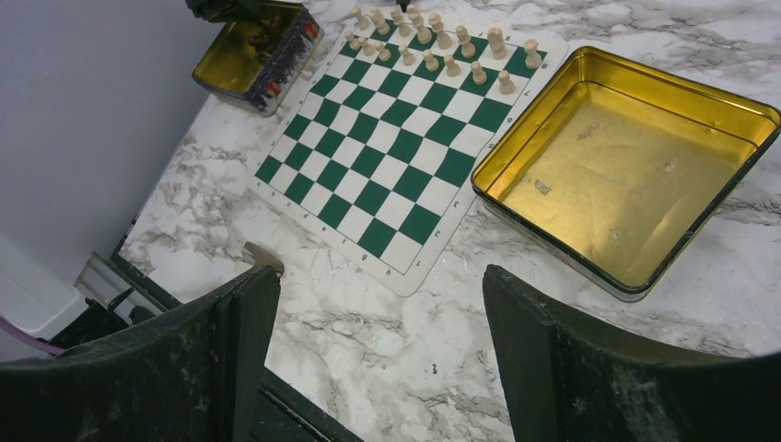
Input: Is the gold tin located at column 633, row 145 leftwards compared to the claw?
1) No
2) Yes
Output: 1
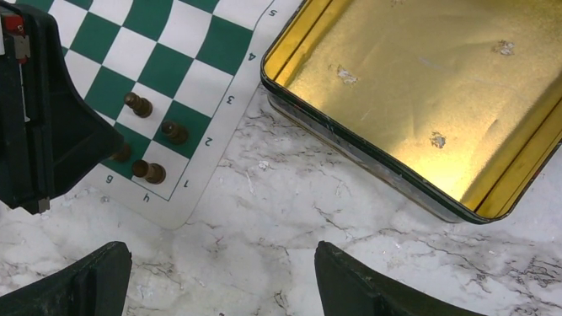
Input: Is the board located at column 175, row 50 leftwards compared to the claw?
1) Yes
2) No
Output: 1
